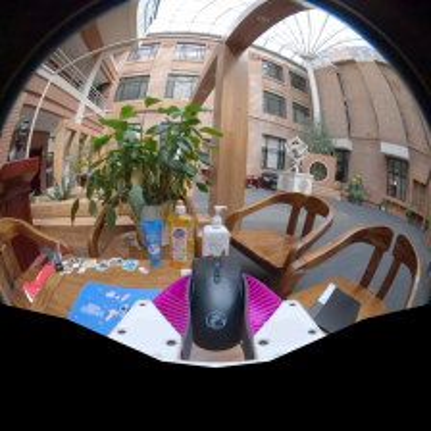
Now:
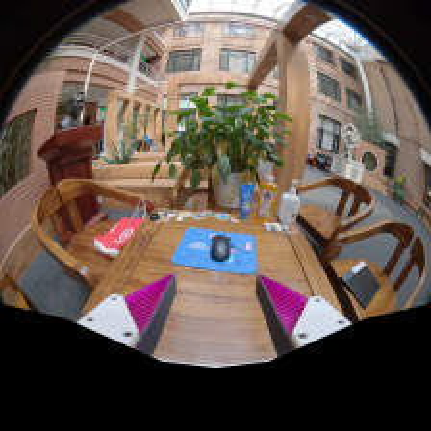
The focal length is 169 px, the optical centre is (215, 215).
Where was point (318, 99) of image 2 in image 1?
[262, 118]
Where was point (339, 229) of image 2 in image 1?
[294, 254]
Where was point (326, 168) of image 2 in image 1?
[272, 186]
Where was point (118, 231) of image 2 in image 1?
[41, 280]
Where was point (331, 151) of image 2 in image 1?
[277, 168]
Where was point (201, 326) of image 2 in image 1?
out of view
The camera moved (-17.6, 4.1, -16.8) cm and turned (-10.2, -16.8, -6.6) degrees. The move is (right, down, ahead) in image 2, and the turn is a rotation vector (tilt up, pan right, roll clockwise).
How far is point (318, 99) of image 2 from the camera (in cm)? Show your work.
Match in image 1: (262, 118)
Lens distortion: too large to triangulate
Depth by eye ≈ 519.1 cm
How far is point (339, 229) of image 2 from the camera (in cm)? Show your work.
Match in image 1: (294, 254)
Lens distortion: too large to triangulate
Depth by eye ≈ 80.0 cm
